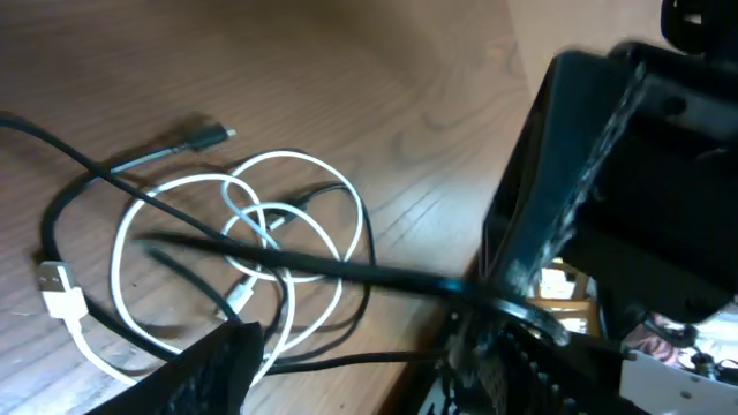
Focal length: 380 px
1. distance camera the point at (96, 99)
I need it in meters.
0.186 meters
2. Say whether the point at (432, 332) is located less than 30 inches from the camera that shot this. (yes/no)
Yes
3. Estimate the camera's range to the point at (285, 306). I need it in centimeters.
26.3 centimeters
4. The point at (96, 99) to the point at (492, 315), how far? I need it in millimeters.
210 millimeters
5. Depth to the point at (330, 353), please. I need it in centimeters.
29.1 centimeters
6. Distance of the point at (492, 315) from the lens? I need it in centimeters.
7.7 centimeters
